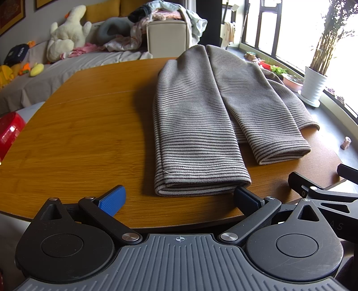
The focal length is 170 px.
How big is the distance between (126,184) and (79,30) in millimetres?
1633

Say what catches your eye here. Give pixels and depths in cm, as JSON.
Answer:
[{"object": "wooden table", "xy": [85, 134], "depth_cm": 21.8}]

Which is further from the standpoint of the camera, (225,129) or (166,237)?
(225,129)

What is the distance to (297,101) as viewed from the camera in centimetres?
25.2

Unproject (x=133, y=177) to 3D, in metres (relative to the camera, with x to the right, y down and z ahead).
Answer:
(-0.047, 0.030, 0.167)

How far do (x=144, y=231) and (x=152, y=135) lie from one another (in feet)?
0.403

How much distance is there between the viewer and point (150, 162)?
183 mm

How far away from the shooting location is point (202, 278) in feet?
0.132

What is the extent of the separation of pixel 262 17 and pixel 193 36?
8.831ft

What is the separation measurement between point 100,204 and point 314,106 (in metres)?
2.086

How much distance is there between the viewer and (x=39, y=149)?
0.640 ft

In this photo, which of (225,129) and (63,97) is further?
(63,97)

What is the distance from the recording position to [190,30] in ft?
2.896

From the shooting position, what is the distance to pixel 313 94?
4.376 ft

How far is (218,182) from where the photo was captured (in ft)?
0.483

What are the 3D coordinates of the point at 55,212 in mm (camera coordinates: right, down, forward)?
(-75, 39, 75)

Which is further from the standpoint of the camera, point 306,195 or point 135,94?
point 135,94

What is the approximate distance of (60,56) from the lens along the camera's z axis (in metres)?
1.077
